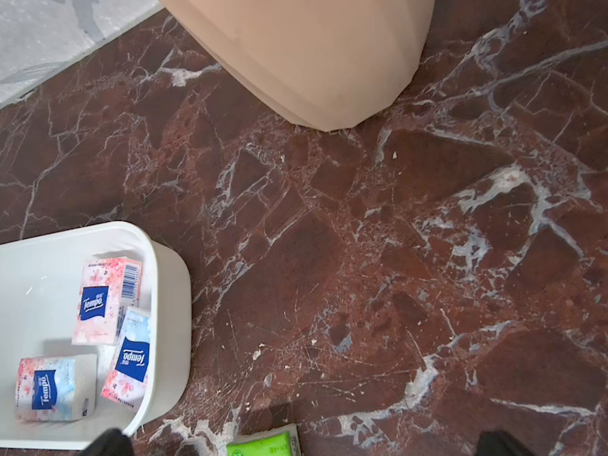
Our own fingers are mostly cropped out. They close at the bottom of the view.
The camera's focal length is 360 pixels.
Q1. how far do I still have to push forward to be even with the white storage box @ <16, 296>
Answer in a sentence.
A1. Only counting the approach direction, the white storage box is forward of the fingertip plane by 10.3 in.

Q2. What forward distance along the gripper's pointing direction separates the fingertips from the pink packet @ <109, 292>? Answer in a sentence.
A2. In the pointing direction, the distance still to close between the jaws and the pink packet @ <109, 292> is 8.5 in.

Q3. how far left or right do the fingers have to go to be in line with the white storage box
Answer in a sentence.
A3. Lining my fingers up with the white storage box takes a sideways move of 12.5 in left.

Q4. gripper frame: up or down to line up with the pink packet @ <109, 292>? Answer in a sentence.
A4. For pointing at the pink packet @ <109, 292>, the required vertical shift in the gripper frame is down.

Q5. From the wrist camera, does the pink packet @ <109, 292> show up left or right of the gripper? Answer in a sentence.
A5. To line up with the pink packet @ <109, 292>, the gripper must shift left.

